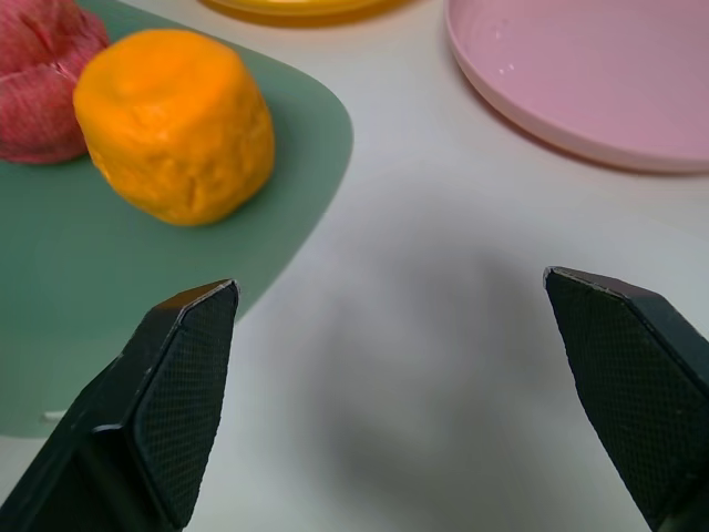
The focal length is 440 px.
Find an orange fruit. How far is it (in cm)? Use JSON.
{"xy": [178, 124], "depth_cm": 13.5}
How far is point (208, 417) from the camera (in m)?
0.079
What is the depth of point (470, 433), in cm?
13.7
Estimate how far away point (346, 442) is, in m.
0.139
